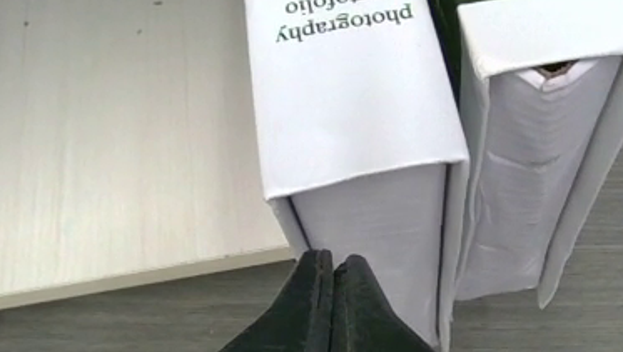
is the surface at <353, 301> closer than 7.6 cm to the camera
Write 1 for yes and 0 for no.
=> 0
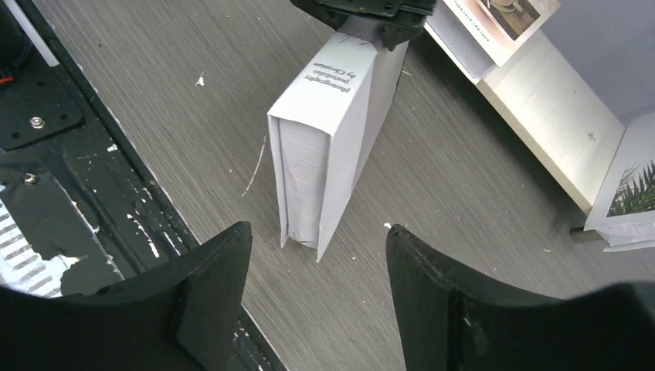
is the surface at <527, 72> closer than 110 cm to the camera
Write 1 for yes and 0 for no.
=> 1
